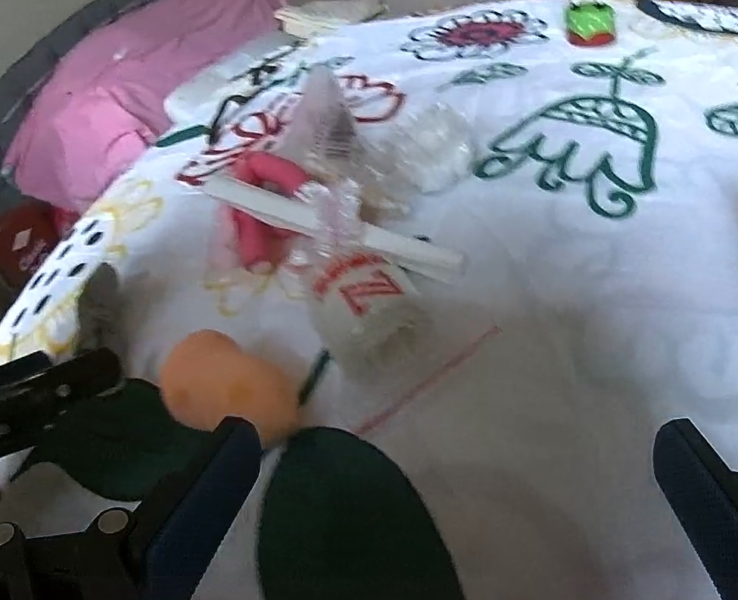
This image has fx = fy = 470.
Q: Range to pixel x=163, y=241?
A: That's 30.0 cm.
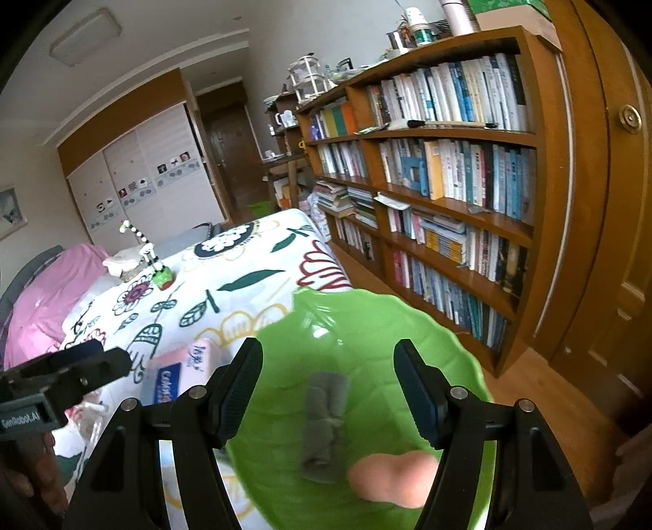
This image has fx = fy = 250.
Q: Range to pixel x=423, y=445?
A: That's 13.3 cm.
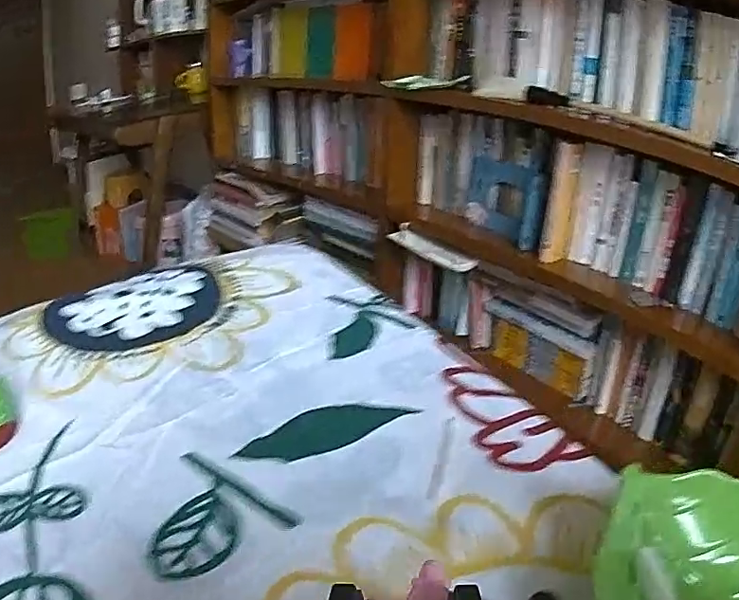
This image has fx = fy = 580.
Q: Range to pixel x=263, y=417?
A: That's 33.9 cm.
